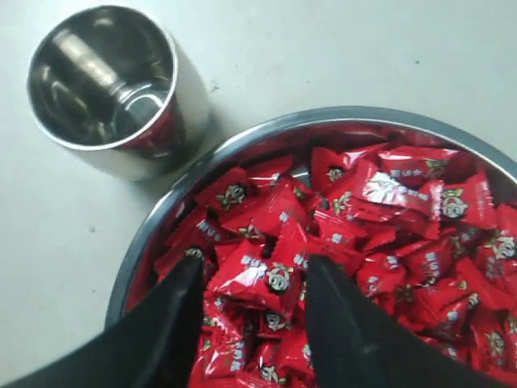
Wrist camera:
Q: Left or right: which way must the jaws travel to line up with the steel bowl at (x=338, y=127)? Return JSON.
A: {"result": "right"}
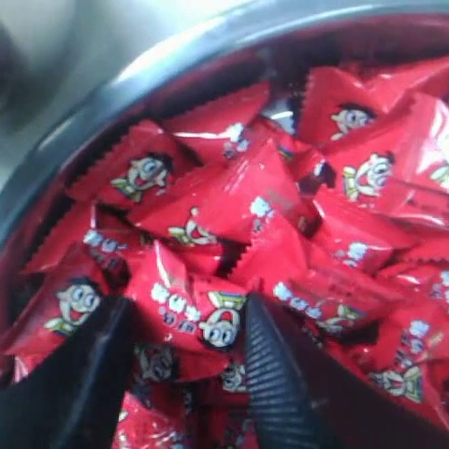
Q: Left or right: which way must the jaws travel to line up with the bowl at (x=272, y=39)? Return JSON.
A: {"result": "right"}
